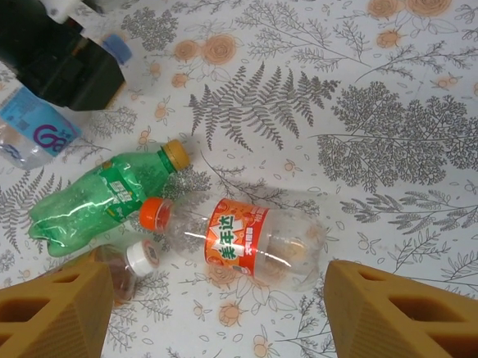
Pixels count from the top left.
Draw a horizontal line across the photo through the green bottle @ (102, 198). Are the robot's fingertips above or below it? below
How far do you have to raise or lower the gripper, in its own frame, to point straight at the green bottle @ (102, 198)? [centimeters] down 8.9 centimeters
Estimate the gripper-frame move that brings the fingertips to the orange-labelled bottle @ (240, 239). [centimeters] right 1.8 centimeters, then down 9.0 centimeters, then forward 12.5 centimeters
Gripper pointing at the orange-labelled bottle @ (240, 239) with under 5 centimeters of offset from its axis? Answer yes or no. no
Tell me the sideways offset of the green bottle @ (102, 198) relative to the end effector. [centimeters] left 10.5 centimeters
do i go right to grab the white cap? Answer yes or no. no
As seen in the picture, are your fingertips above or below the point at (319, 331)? above
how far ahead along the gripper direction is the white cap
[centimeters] approx. 14.7 centimeters
